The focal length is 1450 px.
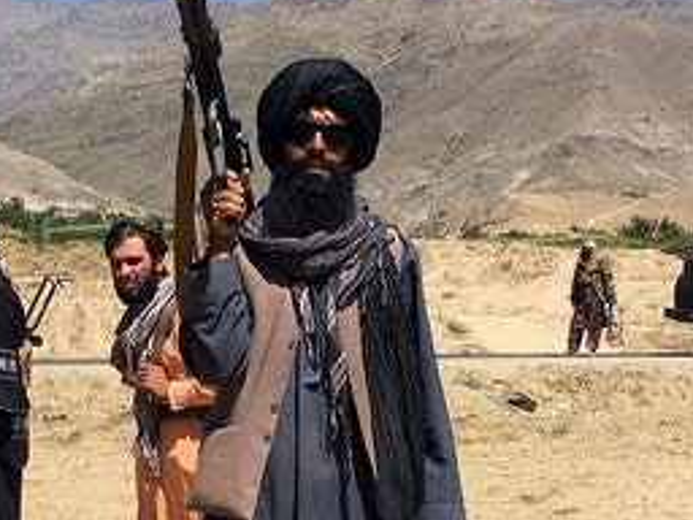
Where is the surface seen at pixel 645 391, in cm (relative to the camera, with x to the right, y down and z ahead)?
(324, 143, 1627)

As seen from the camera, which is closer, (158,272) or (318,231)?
(318,231)

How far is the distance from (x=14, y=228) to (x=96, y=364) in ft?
82.9

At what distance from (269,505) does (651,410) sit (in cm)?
1331

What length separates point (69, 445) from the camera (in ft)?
44.1

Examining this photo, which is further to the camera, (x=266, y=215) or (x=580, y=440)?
(x=580, y=440)

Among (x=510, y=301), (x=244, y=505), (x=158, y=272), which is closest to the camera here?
(x=244, y=505)

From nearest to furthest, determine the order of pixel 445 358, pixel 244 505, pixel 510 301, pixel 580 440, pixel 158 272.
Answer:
pixel 244 505 < pixel 158 272 < pixel 580 440 < pixel 445 358 < pixel 510 301

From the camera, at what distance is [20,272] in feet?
105

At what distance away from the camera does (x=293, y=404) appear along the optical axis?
3098mm

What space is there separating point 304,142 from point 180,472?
208 cm

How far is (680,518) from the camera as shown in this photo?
34.5 ft

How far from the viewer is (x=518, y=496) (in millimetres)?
11363

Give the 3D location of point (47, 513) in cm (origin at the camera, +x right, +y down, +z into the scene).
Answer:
(-211, 179, 1007)

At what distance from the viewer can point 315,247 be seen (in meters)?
3.09

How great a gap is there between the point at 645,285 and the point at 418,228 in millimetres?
45590

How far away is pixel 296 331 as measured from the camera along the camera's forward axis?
311 centimetres

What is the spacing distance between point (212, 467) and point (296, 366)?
280 millimetres

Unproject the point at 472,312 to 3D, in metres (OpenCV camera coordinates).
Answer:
(2.43, 1.03, 28.75)

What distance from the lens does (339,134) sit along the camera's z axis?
125 inches

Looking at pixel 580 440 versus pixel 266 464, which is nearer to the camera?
pixel 266 464

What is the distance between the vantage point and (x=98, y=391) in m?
14.7

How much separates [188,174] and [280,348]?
46cm
